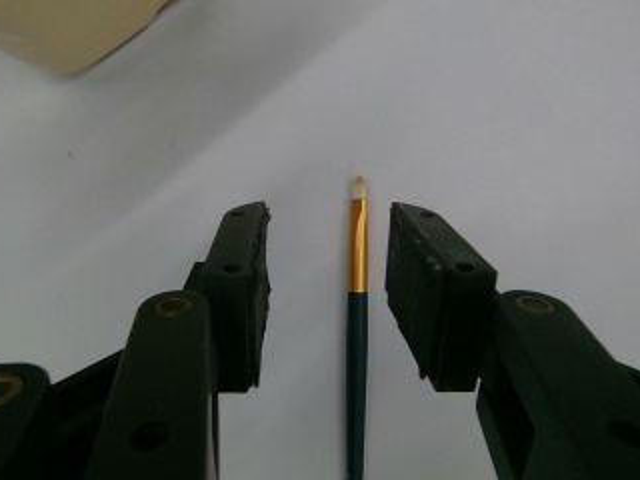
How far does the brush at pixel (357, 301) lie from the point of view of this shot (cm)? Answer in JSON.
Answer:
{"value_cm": 17}
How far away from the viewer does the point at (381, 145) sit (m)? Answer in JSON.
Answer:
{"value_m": 0.17}
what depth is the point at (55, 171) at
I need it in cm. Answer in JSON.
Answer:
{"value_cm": 16}
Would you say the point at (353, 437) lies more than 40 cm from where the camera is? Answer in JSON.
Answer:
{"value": false}
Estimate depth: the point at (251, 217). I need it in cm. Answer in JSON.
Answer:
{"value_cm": 10}
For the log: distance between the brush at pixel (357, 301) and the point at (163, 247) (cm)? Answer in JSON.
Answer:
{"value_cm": 8}
